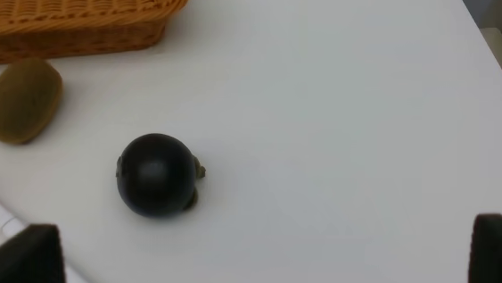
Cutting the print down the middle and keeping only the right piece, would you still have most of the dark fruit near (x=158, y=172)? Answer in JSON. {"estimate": "no"}
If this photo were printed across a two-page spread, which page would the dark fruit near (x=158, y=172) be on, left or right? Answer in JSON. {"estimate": "left"}
